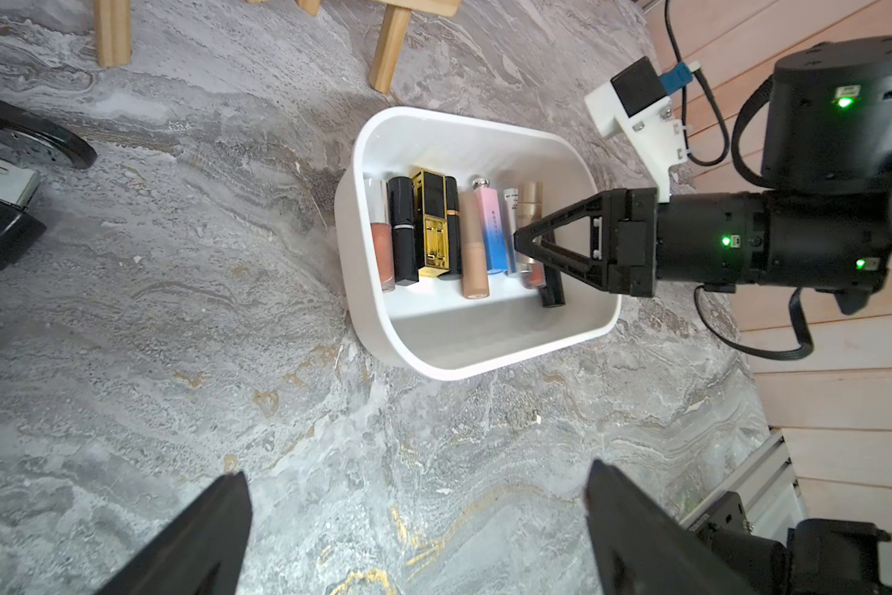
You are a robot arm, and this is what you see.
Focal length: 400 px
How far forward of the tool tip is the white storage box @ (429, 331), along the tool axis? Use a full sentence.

For the fingertips to be even with the white storage box @ (429, 331), the arm must advance 18.4 centimetres.

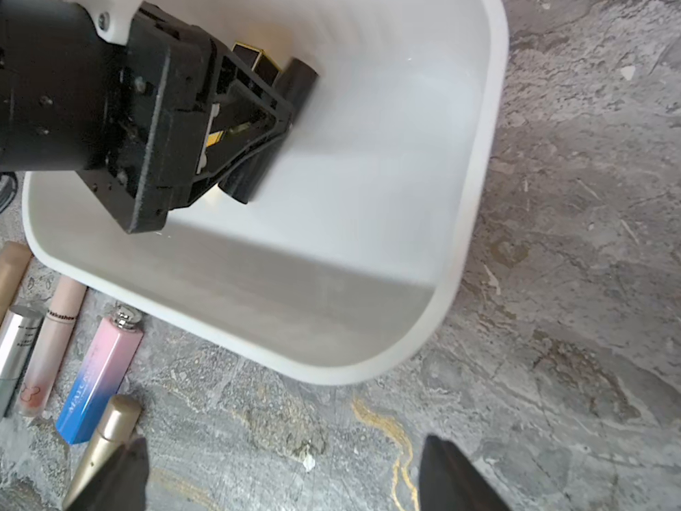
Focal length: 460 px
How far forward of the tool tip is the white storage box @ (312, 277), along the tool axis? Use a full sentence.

For the fingertips to be even with the white storage box @ (312, 277), the arm must advance 13.7 centimetres.

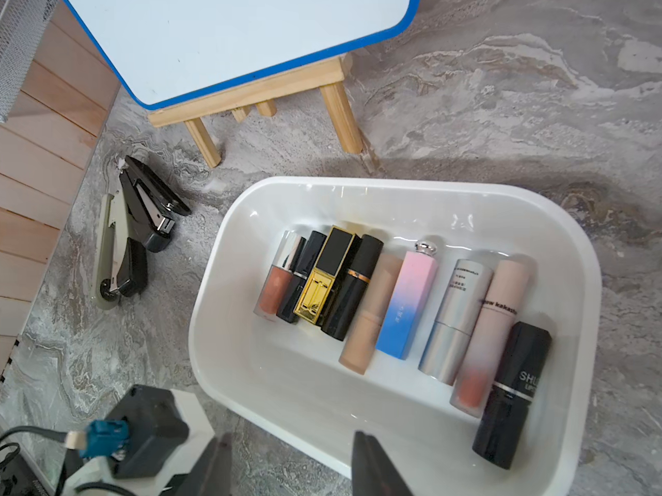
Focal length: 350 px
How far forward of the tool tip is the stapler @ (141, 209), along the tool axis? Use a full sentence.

For the fingertips to be even with the stapler @ (141, 209), the arm must advance 35.1 centimetres.

